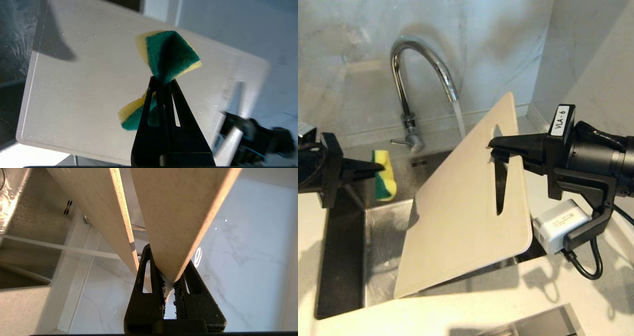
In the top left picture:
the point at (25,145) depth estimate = 9.7 in
